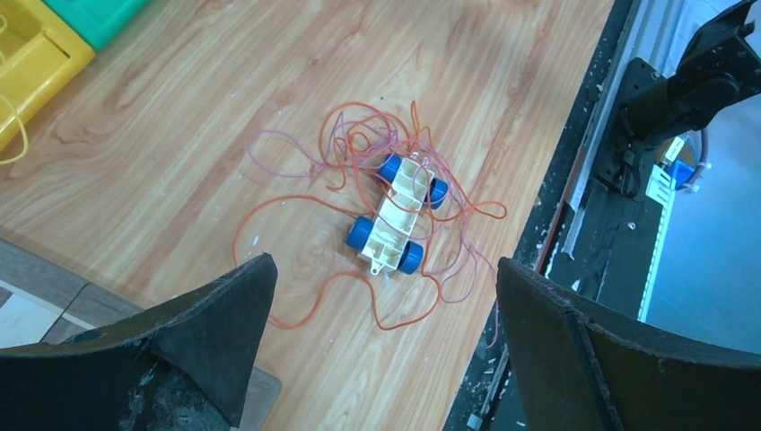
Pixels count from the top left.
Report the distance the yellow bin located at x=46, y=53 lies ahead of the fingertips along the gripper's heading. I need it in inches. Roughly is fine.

Estimated 7in.

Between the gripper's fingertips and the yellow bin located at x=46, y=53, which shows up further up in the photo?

In the photo, the yellow bin located at x=46, y=53 appears further up.

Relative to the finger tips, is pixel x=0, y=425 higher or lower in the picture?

In the picture, pixel x=0, y=425 appears lower than the finger tips.

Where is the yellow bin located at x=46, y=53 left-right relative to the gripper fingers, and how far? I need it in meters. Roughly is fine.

Roughly 0.23m left for the yellow bin located at x=46, y=53.

